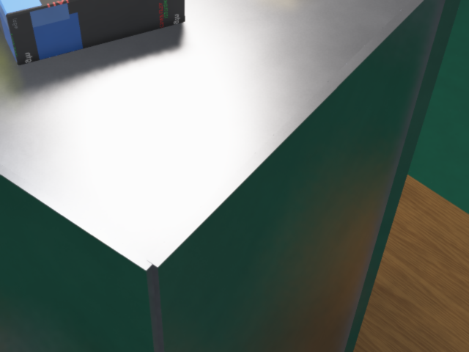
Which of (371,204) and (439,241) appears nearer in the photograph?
(371,204)

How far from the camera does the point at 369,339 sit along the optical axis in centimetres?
100.2

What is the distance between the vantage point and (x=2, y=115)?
32.6 cm

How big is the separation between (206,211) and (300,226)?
0.402 feet

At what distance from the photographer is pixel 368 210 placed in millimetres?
533

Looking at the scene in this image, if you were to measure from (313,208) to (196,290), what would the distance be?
11.5 centimetres

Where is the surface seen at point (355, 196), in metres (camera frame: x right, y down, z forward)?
(0.081, 0.014, 0.479)

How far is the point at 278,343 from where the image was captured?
0.489 metres

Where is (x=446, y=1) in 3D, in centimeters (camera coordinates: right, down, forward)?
(13.0, -10.7, 44.2)

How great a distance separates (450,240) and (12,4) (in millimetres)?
923

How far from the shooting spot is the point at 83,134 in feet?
1.048

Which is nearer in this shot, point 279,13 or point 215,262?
point 215,262

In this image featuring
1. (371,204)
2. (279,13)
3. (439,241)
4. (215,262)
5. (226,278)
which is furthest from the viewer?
(439,241)

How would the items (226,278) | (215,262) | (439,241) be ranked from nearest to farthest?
(215,262) < (226,278) < (439,241)

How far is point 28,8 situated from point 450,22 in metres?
0.262

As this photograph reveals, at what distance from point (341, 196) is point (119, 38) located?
16.9 centimetres

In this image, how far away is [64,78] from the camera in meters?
0.345

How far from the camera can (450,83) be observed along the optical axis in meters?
2.402

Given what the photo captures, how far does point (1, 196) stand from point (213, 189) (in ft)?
0.311

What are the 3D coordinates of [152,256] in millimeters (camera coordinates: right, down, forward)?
(-31, 31, 275)

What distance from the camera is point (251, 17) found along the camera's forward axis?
1.260 feet

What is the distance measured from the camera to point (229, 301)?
361mm

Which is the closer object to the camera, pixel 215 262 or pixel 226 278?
pixel 215 262
